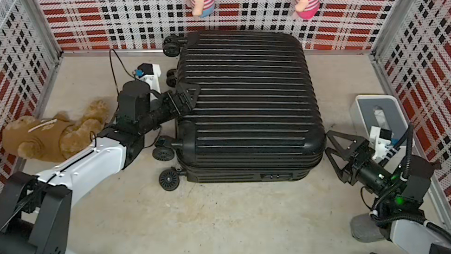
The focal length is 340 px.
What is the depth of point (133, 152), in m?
0.67
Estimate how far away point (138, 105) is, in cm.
68.7
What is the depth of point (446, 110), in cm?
93.8
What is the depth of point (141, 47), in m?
1.29
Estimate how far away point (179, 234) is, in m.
0.84
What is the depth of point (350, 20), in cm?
118.7
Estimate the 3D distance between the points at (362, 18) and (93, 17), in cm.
93.3
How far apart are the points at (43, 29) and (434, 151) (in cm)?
128.9
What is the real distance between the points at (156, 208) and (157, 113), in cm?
28.6
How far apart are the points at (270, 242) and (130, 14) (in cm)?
82.5
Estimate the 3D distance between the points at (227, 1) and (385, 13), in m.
0.54
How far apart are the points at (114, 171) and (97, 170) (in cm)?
6.4
